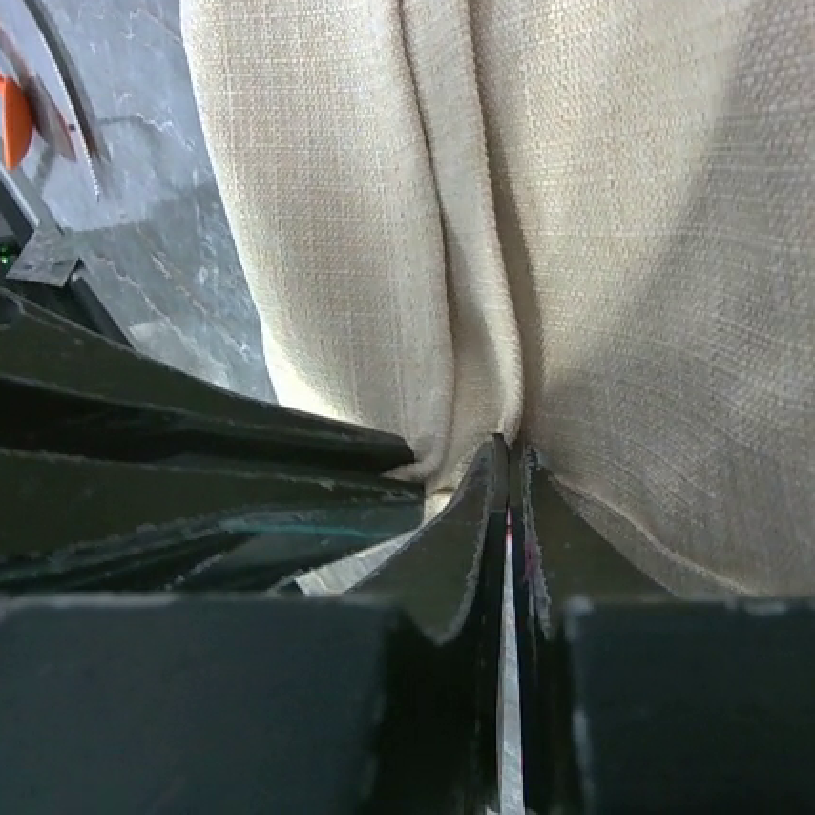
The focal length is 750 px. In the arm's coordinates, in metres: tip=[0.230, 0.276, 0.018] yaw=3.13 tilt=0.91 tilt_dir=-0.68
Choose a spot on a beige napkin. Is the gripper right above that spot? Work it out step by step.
Beige napkin: pixel (691, 195)
Spot straight below the gripper: (521, 458)
Error right in the image ≈ 0.039 m
Error up in the image ≈ 0.056 m
Image right, in the arm's axes = (cos(yaw), sin(yaw)) = (cos(3.13), sin(3.13)) = (-1.000, 0.012)
Image up, in the arm's axes = (-sin(yaw), cos(yaw)) = (-0.012, -1.000)
Move = error right × image right + error up × image up = 0.039 × (-1.000, 0.012) + 0.056 × (-0.012, -1.000) = (-0.040, -0.056) m
Goal = tip + move = (0.230, 0.276) + (-0.040, -0.056) = (0.190, 0.220) m
Length of the move = √((-0.040)² + (-0.056)²) = 0.069 m
Lined up (within 0.02 m)? 0.069 ≥ 0.02, so no
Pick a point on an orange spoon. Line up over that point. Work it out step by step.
Orange spoon: pixel (18, 117)
Spot straight below the gripper: (521, 458)
Error right in the image ≈ -0.325 m
Error up in the image ≈ 0.058 m
Image right, in the arm's axes = (cos(yaw), sin(yaw)) = (cos(3.13), sin(3.13)) = (-1.000, 0.012)
Image up, in the arm's axes = (-sin(yaw), cos(yaw)) = (-0.012, -1.000)
Move = error right × image right + error up × image up = -0.325 × (-1.000, 0.012) + 0.058 × (-0.012, -1.000) = (0.324, -0.062) m
Goal = tip + move = (0.230, 0.276) + (0.324, -0.062) = (0.554, 0.214) m
Length of the move = √(0.324² + (-0.062)²) = 0.330 m
Lined up to begin with (within 0.02 m)? 0.330 ≥ 0.02, so no
